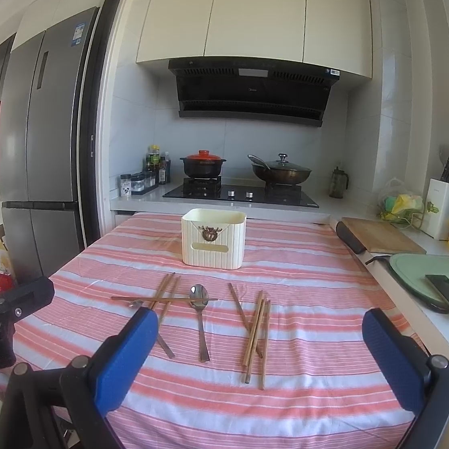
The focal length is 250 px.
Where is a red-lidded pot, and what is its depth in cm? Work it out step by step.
Position in the image: (201, 164)
Endpoints: (183, 164), (222, 164)
Size in pixels = 222 - 183 = 39 px
Actual size ≈ 20.5 cm
Distance = focal length · actual size / size in pixels = 250 · 20.5 / 39 = 131.4 cm
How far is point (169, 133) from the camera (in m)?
1.451
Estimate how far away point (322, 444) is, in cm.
22.4
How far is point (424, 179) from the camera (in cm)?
93.2
